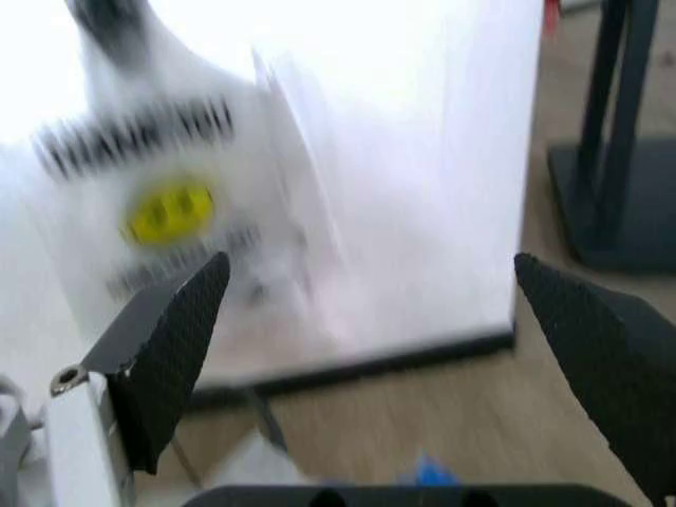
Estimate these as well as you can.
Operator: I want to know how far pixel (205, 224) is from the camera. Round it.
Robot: Approximately 48 centimeters.
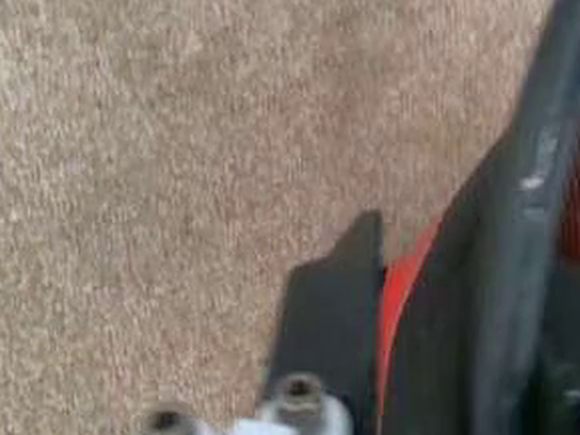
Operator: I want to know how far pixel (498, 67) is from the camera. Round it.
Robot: Approximately 38 centimeters.
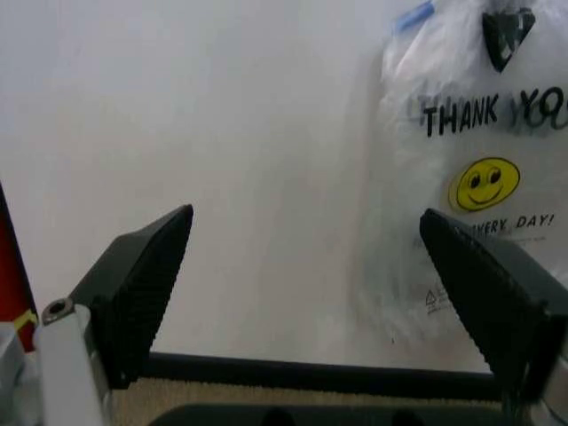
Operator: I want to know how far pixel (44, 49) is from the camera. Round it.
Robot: Approximately 45 centimeters.
